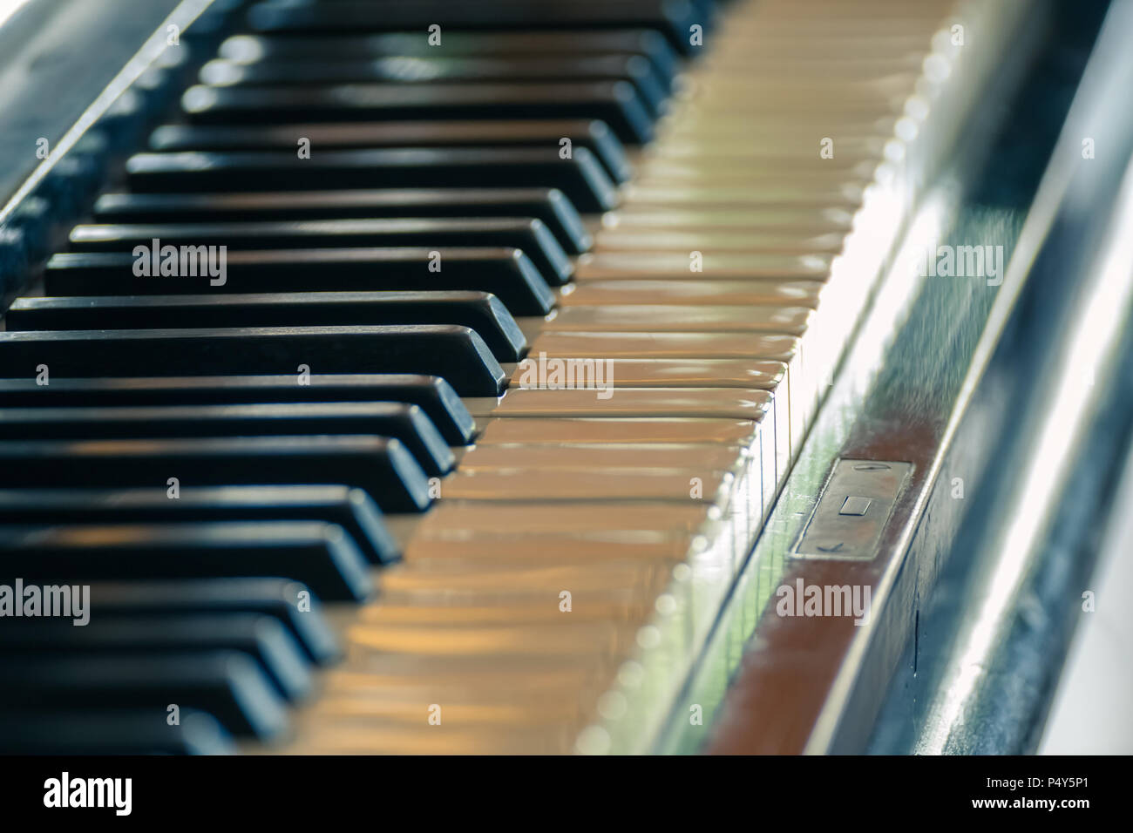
[request] From this photo, how wide is the metal fallboard plate located at (852, 510)? Tell me briefly.
[reply] 12 millimetres
[request] In the real world, how long is the black key located at (272, 314)? Tell me briefly.
[reply] around 92 millimetres
[request] depth of the metal fallboard plate located at (852, 510)
Tell me briefly.
[reply] Around 401 millimetres.
